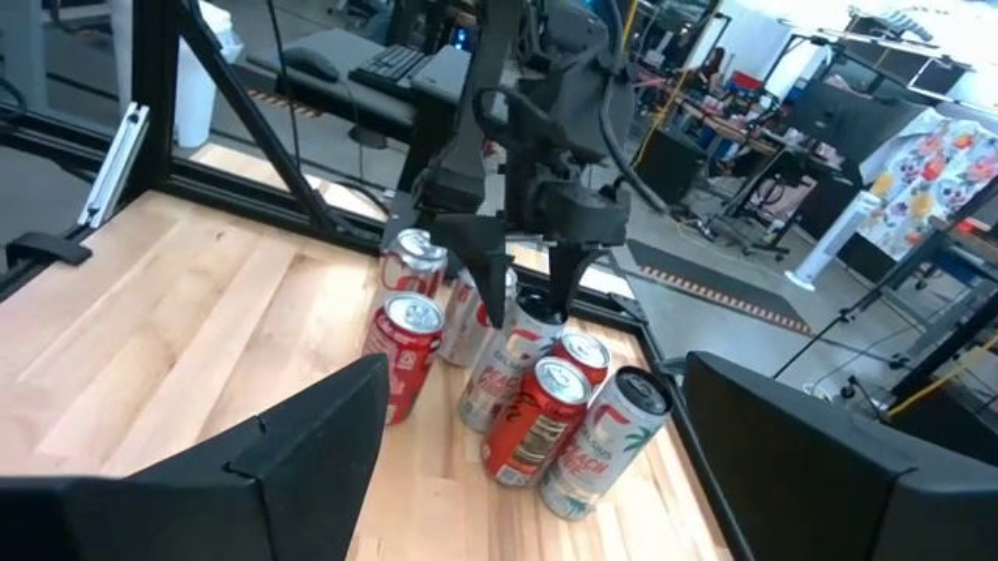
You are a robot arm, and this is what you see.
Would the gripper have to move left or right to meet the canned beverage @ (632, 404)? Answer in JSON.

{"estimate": "right"}

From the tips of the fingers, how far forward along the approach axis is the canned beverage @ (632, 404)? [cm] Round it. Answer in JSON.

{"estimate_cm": 25}

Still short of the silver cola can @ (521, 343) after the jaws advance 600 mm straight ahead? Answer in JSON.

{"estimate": false}

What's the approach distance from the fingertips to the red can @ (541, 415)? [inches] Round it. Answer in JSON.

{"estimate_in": 11}

